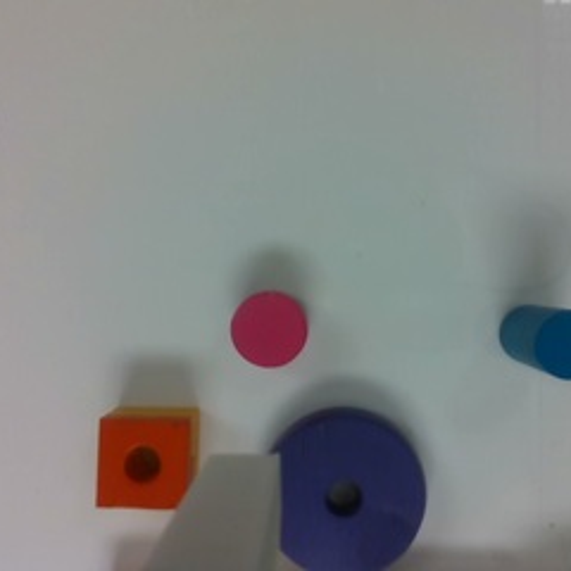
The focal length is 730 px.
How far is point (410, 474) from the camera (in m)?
0.340
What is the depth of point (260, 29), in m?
0.355
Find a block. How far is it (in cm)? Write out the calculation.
Position in the image: (148, 450)
Opposite edges: (148, 408), (148, 507)
Span in the image = 507 - 408 = 99 px
Actual span ≈ 4.5 cm
Distance = focal length * actual span / span in the image = 730 * 4.5 / 99 = 33.2 cm
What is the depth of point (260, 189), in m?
0.356
